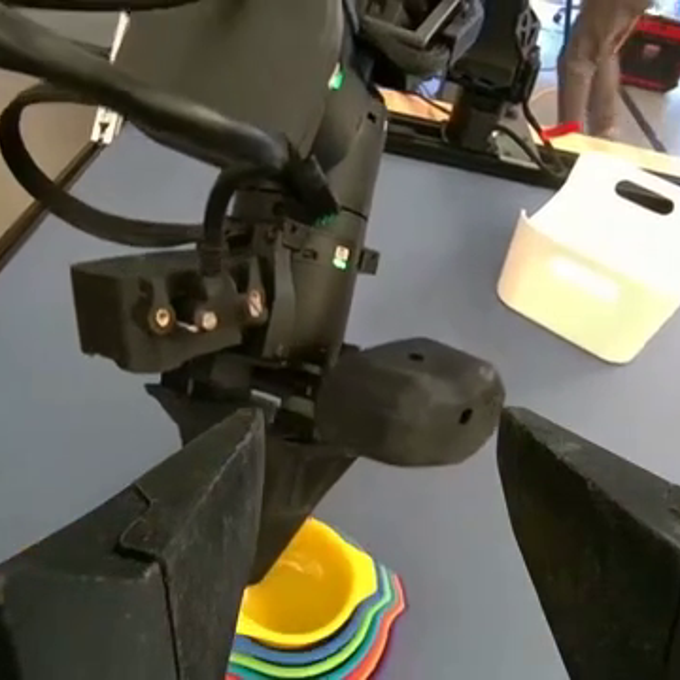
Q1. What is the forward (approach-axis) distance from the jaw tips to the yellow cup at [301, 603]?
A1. 13cm

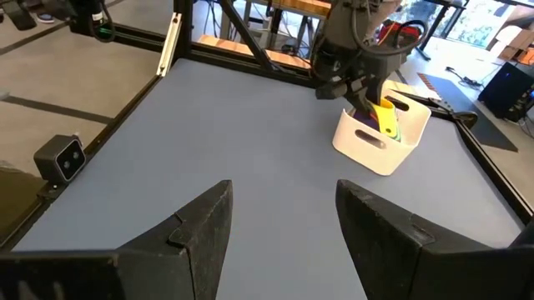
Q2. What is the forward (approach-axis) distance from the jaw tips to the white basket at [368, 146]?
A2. 35cm

